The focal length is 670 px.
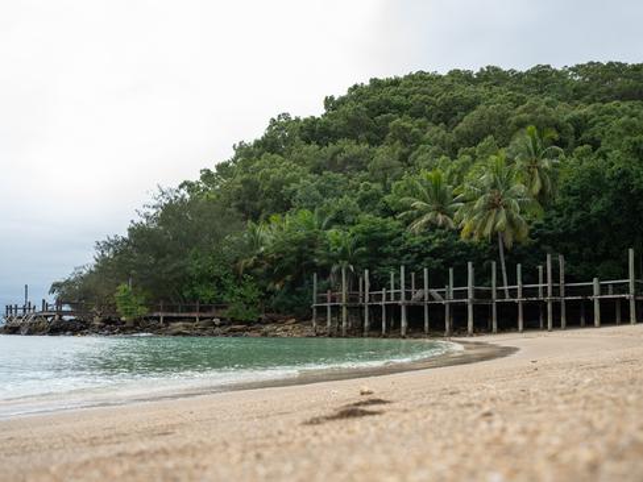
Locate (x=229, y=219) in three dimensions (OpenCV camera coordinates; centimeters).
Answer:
(-860, -204, 6298)

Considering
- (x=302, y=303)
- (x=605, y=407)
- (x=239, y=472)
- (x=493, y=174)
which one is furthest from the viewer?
(x=302, y=303)

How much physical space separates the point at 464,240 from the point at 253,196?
118 ft

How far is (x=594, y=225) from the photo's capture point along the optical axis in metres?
41.3

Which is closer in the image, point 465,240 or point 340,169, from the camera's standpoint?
point 465,240

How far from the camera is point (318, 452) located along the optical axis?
4774mm

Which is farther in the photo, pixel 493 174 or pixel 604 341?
pixel 493 174

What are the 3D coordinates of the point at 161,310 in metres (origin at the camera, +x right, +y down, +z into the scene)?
(-13.86, 5.99, 57.97)

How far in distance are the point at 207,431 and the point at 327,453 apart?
2.99 meters

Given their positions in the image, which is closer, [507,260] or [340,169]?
[507,260]

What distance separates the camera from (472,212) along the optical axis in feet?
137

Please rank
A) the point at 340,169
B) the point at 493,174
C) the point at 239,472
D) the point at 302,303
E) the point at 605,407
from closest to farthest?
1. the point at 239,472
2. the point at 605,407
3. the point at 493,174
4. the point at 302,303
5. the point at 340,169

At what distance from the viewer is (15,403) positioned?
13.5 m

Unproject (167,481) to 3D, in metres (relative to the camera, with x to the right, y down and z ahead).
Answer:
(-0.98, 1.54, 4.29)

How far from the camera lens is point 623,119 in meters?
55.8

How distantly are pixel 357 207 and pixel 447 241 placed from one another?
43.9 feet

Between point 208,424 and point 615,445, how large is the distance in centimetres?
538

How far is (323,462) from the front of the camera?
14.2ft

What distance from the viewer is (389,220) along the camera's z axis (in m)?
49.9

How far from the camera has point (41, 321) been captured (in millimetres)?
62364

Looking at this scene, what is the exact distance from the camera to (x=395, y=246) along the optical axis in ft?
156

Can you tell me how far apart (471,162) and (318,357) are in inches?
1506

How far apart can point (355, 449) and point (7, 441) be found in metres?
5.24
